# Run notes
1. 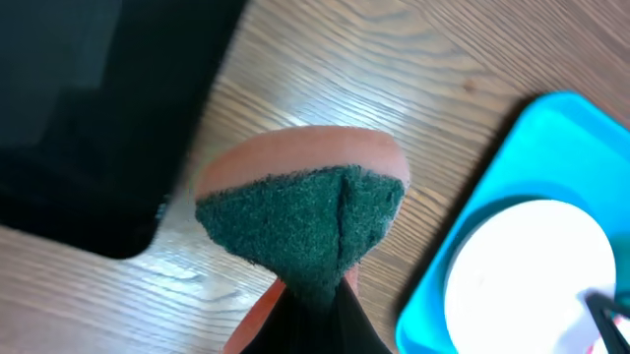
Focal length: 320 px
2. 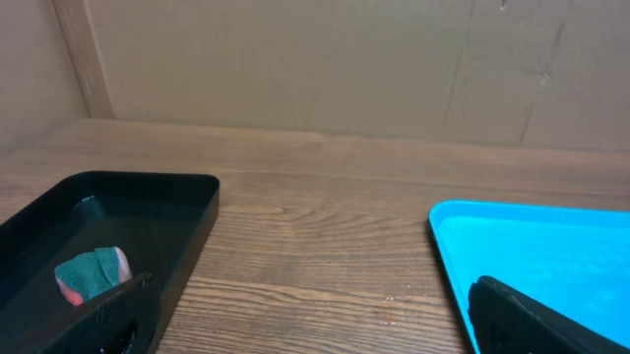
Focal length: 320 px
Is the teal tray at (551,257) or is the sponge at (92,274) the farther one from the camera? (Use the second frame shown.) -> teal tray
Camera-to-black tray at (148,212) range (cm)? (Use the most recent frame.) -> 38.4
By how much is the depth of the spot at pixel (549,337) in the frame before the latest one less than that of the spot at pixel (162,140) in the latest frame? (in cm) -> 21.8
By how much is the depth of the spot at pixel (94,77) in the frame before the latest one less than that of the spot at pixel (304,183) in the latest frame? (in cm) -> 22.8
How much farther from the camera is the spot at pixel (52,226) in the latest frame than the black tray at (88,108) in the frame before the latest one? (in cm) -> 11.0
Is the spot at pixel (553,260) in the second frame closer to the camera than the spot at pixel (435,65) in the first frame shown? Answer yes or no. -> No.
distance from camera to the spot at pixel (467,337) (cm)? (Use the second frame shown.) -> 25.9
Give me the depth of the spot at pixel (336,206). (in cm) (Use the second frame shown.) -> 41.1
